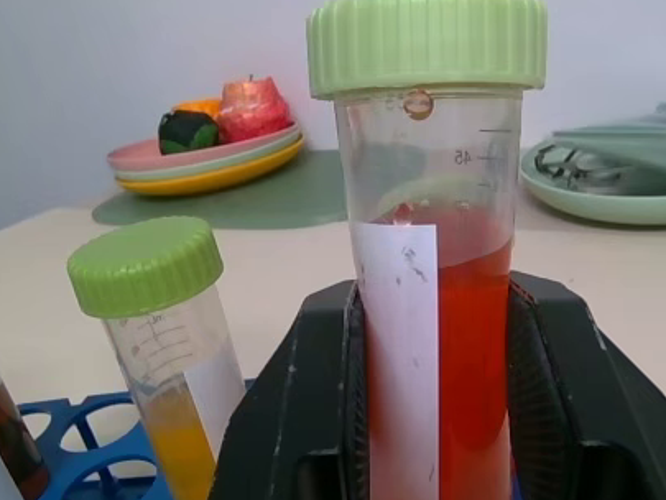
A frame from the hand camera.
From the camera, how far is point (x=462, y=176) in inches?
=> 3.3 inches
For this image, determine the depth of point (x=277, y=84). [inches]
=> 27.5 inches
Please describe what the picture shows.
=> A black gripper holds a capped clear tube of liquid above a pale surface, with other tubes in a blue rack and stacked plates in the background.
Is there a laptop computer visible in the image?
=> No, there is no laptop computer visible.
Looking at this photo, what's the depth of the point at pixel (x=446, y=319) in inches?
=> 3.3 inches
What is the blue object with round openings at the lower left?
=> A tube rack
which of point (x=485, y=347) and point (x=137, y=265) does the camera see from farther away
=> point (x=137, y=265)
